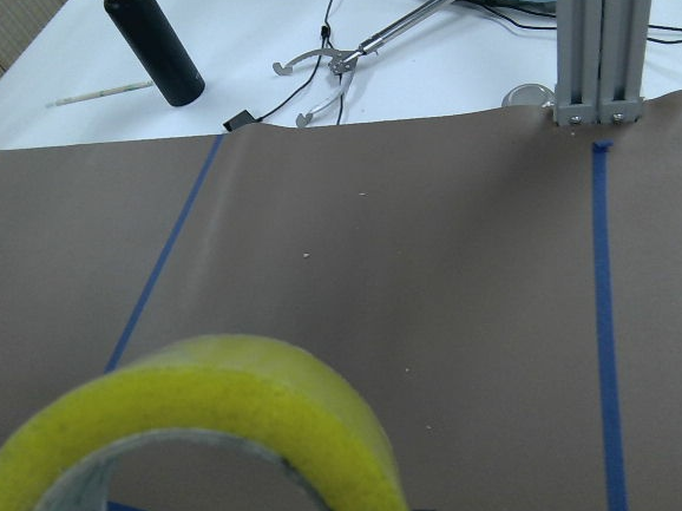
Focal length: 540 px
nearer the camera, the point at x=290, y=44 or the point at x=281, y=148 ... the point at x=281, y=148
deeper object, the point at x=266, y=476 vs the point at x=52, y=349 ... the point at x=52, y=349
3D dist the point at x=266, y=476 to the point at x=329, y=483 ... 312 millimetres
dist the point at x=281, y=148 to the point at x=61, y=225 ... 299 millimetres
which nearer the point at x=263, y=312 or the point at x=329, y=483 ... the point at x=329, y=483
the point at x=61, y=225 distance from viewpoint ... 674 millimetres
